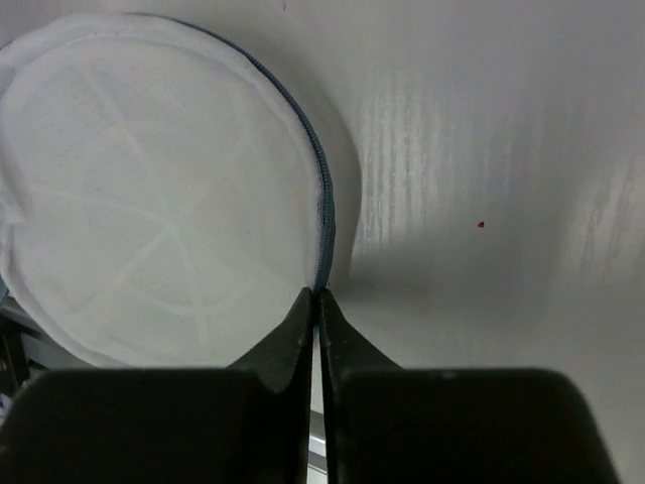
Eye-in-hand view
For this image, determine the depth of the point at <429, 313>. (in centimetres) Use a full sentence. The distance between the lens and the point at <429, 313> is 13.4 centimeters.
I want to know how far the point at <315, 279> is from the point at <121, 95>. (in centimetres) Use a full sentence. A straight line from the point at <315, 279> to the point at <121, 95> would be 11.3 centimeters long.
Taking 30 centimeters as the threshold, is the point at <355, 103> beyond it from the camera? no
what depth is the point at <315, 279> at
(in centimetres) Use a full sentence. Judging by eye, the point at <315, 279> is 14.7 centimeters from the camera.
From this vantage point, how far off is the point at <574, 112>, in centimetres? Use a full sentence. From the viewpoint of this photo, the point at <574, 112> is 10.0 centimeters away.
Depth reading at the point at <121, 95>, in centimetres? Use a full sentence. The point at <121, 95> lies at roughly 16.5 centimeters from the camera.
